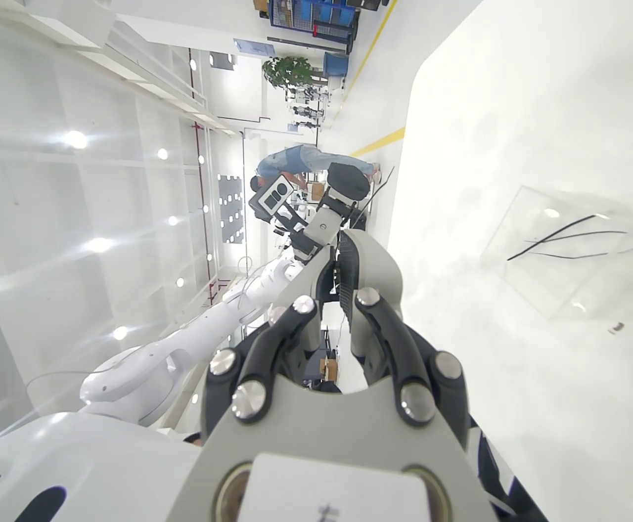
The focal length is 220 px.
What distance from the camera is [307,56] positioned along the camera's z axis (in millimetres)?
4587

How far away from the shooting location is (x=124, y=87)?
4036 mm

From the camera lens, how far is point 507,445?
253 millimetres

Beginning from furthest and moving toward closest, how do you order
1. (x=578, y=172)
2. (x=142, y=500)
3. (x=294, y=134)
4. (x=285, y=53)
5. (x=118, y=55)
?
(x=294, y=134) → (x=285, y=53) → (x=118, y=55) → (x=142, y=500) → (x=578, y=172)

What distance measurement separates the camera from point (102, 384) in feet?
1.212

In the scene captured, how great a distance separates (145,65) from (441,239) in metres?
6.340

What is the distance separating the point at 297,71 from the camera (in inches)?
189.52

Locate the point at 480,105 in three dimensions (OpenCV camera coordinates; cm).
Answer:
(21.6, -20.6, 32.8)

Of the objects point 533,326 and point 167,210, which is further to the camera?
point 167,210

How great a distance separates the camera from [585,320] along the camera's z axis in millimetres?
191

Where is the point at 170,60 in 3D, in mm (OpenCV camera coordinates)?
(-3642, -4058, 4869)

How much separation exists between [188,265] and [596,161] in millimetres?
6630

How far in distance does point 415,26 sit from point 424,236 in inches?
101.80

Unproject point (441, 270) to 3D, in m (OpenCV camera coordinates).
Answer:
(0.186, 0.047, 0.384)

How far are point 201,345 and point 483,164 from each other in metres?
0.622

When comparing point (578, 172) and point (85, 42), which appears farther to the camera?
point (85, 42)

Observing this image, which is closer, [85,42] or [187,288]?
[85,42]

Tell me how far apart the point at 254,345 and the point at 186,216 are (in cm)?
654.8

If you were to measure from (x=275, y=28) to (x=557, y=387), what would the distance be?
5.817 m

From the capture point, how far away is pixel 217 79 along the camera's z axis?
19.762 feet

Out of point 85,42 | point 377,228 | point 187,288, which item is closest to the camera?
point 377,228

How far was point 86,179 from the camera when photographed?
11.564ft

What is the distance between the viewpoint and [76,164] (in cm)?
338.6
